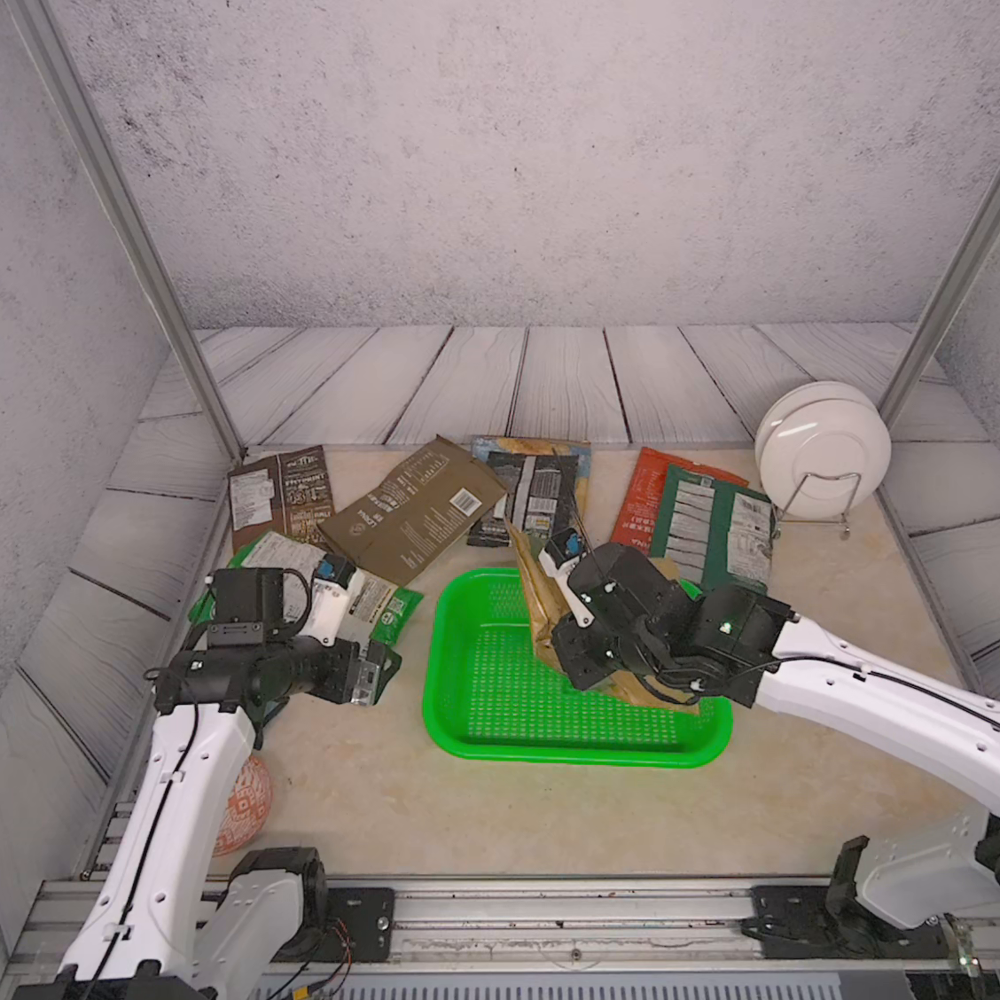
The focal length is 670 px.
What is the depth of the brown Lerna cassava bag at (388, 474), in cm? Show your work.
Real size ≈ 23.0 cm
Endpoints: (336, 514), (439, 433)
Size in pixels = √((439 - 336)² + (514 - 433)²) = 131 px
Distance from the camera = focal length · real size / size in pixels = 670 · 23.0 / 131 = 117.6 cm
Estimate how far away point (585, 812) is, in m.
0.83
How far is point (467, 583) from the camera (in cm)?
92.5
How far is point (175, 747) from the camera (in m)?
0.49
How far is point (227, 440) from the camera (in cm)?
122.7
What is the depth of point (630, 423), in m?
1.23
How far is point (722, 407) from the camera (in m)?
1.20
